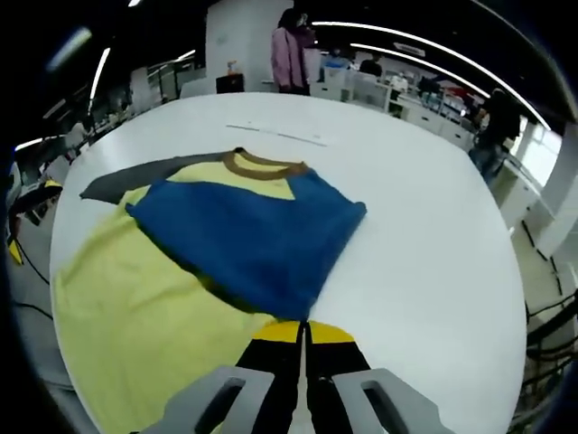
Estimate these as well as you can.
What's the camera depth reading for the brown collar near column 262, row 165? 27.3 centimeters
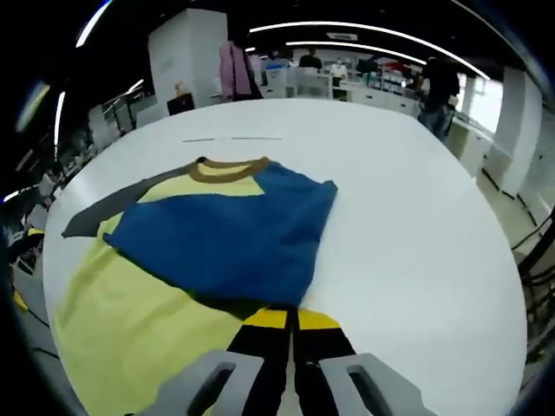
What's the camera depth reading for pixel column 235, row 294? 12.4 centimeters
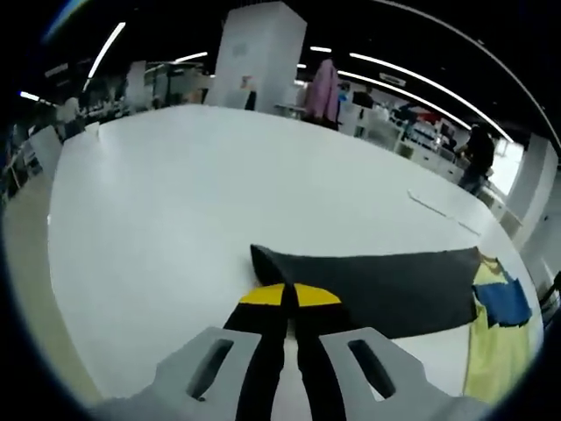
What's the camera depth reading for the grey sleeve near column 377, row 285? 17.6 centimeters
